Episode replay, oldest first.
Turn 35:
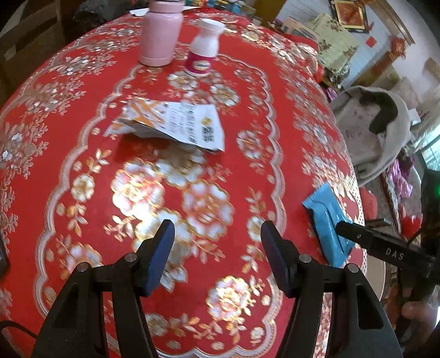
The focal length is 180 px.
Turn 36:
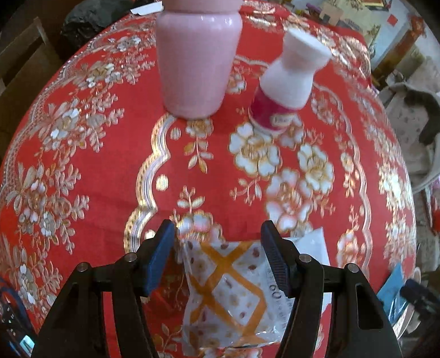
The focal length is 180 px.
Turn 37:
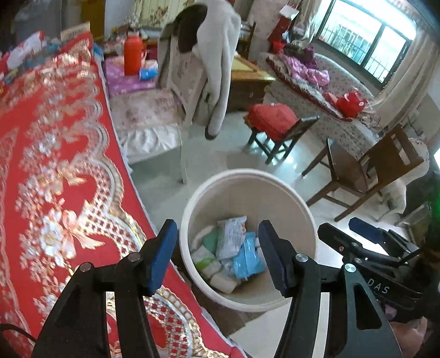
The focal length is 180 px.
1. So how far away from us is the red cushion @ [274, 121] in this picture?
112.8 centimeters
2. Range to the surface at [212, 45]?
42.0 centimeters
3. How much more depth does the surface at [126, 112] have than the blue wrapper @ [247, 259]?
27.9 centimeters
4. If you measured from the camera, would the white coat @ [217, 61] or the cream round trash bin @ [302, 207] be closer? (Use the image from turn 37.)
the cream round trash bin
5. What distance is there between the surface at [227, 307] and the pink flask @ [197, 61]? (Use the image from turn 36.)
16.7 centimeters
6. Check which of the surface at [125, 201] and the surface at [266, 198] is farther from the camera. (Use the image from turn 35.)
the surface at [266, 198]
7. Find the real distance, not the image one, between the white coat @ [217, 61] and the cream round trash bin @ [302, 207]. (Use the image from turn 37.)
47.6 centimeters
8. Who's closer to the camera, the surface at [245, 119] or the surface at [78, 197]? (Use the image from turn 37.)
the surface at [78, 197]
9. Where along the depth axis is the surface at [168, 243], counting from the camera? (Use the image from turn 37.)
9.7 centimeters
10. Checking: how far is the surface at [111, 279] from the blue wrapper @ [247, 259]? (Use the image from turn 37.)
39.4 centimeters
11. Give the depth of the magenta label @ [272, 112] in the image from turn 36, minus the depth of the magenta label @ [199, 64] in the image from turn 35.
-10.1 centimeters
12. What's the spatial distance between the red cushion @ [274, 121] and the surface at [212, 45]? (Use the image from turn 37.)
81.0 centimeters
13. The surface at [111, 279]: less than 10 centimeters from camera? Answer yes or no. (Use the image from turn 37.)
yes
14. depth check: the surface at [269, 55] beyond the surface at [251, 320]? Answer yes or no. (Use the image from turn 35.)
yes
